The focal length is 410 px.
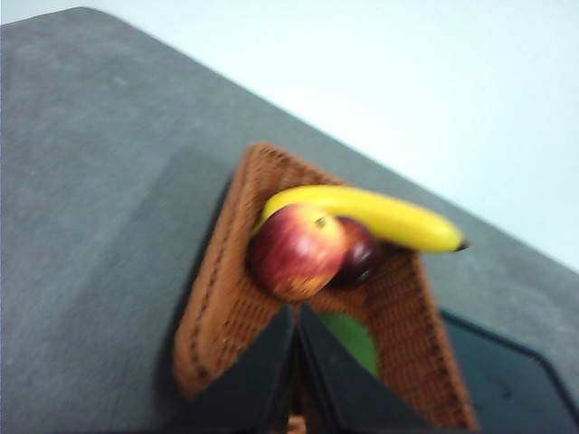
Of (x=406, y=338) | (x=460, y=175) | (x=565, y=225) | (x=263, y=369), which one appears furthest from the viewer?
(x=565, y=225)

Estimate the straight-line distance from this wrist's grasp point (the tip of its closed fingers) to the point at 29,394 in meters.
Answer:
0.161

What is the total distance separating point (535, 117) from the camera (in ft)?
2.342

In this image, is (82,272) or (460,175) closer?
(82,272)

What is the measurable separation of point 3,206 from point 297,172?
0.249 m

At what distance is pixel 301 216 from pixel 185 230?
0.105m

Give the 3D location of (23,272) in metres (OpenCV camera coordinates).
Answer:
(-0.162, 0.033, 0.244)

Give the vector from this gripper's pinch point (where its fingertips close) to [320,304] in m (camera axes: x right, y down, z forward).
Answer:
(0.020, 0.046, 0.233)

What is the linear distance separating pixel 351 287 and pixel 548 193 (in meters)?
0.620

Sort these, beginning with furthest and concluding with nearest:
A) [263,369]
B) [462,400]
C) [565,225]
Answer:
[565,225] > [462,400] > [263,369]

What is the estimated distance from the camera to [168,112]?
49.1 cm

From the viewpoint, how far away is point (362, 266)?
1.175 feet

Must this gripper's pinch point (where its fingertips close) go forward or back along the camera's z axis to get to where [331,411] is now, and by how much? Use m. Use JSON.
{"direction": "back", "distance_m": 0.052}

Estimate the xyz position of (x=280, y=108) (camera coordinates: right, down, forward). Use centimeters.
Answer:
(-2.8, -18.9, 70.7)

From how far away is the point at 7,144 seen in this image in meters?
0.316

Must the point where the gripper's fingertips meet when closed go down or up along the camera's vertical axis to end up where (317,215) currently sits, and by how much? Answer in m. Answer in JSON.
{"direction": "up", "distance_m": 0.031}

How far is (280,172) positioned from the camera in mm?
419

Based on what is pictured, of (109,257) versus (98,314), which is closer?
(98,314)

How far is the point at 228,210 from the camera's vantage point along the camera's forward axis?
29.2 centimetres

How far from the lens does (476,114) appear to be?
0.712 metres

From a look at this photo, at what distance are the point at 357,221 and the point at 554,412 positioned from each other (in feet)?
0.995

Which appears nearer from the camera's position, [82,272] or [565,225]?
[82,272]

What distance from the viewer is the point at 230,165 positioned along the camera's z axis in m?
0.472

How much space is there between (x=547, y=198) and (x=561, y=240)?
12.7 centimetres

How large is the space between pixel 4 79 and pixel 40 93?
3.1cm

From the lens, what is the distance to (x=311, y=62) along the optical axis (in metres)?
0.662

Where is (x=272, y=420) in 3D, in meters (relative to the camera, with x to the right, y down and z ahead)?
(-0.005, 0.041, 0.083)
